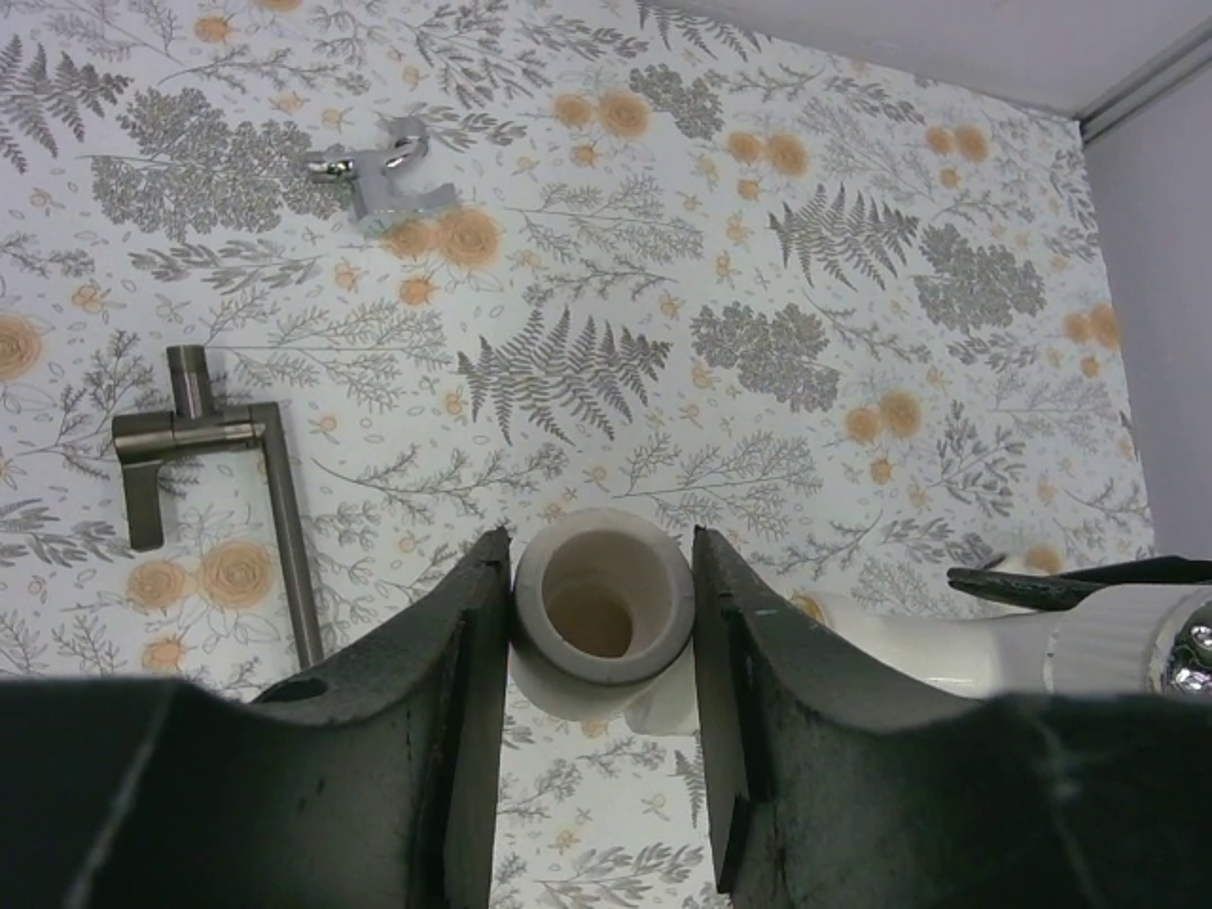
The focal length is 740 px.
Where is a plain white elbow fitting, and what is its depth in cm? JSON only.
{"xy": [603, 588], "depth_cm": 15.8}
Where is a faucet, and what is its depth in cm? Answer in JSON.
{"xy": [148, 440], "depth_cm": 40.0}
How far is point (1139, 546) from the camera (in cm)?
66.1
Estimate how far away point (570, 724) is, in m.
0.466
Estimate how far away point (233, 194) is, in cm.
47.1
